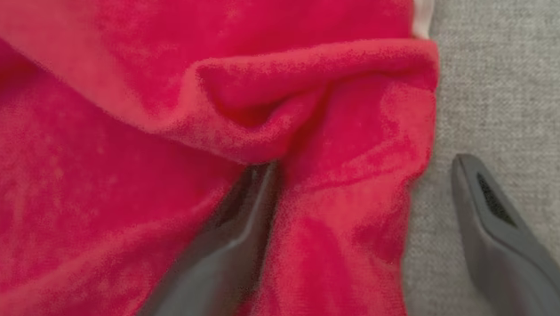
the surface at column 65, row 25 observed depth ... 8.3 cm.
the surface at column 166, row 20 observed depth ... 8.7 cm.
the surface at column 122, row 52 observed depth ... 8.5 cm.
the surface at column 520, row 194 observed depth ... 8.6 cm.
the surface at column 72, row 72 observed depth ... 8.3 cm.
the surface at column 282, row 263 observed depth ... 8.8 cm.
